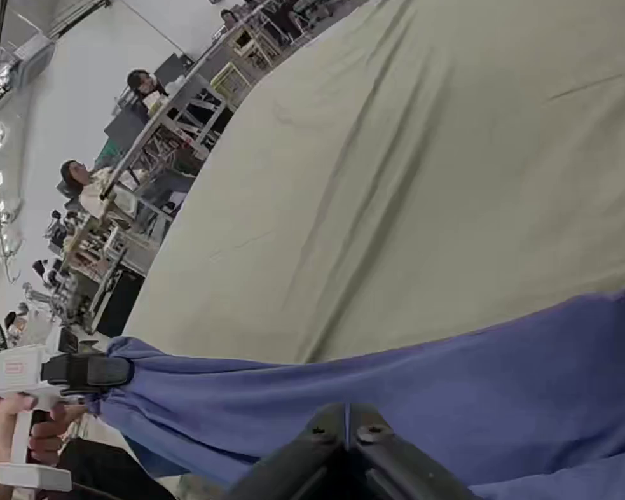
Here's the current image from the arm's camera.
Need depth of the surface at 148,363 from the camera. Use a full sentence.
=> In this image, the depth of the surface at 148,363 is roughly 15.2 in.
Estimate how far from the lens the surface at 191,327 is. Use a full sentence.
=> In this image, the depth of the surface at 191,327 is roughly 24.9 in.
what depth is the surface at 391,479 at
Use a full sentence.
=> The camera sees the surface at 391,479 at a depth of 2.6 in.
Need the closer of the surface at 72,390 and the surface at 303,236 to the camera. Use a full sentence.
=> Comparing the surface at 72,390 and the surface at 303,236, the smaller distance from the camera belongs to the surface at 72,390.
